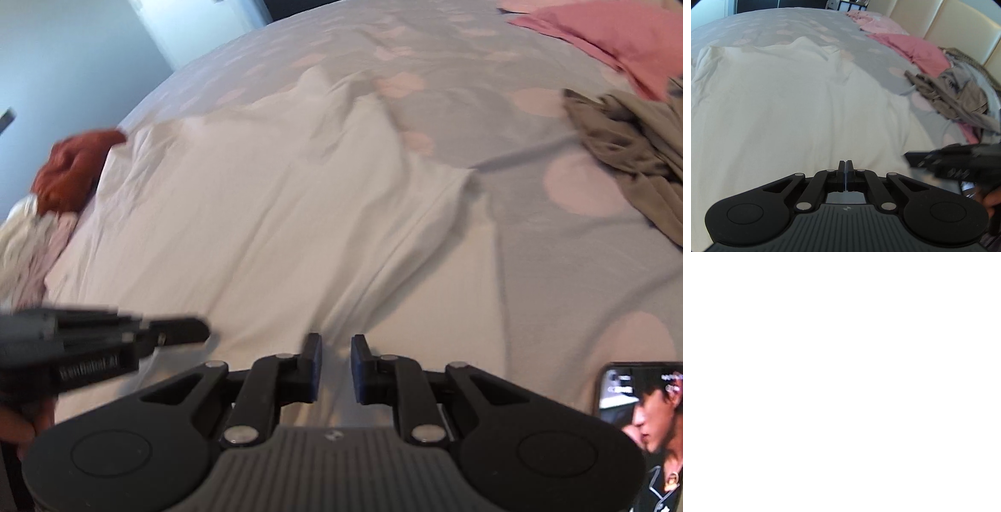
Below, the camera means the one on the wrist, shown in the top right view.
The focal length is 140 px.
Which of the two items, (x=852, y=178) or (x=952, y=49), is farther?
(x=952, y=49)

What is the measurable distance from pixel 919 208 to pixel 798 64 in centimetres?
34.5

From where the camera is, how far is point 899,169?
0.663ft

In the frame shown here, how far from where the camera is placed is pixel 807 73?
28.7 cm

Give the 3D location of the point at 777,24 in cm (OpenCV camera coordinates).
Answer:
(-34.5, -51.6, 50.6)

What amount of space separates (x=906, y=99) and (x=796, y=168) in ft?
0.854

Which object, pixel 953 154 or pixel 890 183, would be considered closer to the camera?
pixel 890 183

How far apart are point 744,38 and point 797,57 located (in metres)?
0.309

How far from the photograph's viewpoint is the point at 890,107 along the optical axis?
0.886ft

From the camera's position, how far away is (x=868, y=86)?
11.36 inches

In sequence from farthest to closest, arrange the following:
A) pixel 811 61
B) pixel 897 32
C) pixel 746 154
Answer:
pixel 897 32 > pixel 811 61 > pixel 746 154

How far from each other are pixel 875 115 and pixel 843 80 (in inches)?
3.88

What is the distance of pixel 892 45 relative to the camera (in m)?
0.613

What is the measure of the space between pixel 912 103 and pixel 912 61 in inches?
13.76

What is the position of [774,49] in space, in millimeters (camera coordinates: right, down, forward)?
(-206, -227, 326)

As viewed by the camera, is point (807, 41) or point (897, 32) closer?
point (807, 41)

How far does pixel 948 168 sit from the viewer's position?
0.134 meters

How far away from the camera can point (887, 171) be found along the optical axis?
19.3cm

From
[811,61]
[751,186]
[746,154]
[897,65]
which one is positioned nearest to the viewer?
[751,186]

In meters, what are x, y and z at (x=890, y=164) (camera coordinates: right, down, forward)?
(0.064, 0.052, 0.203)

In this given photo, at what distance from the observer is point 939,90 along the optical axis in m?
0.369

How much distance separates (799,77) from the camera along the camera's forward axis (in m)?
0.271

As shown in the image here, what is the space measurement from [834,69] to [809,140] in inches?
6.88
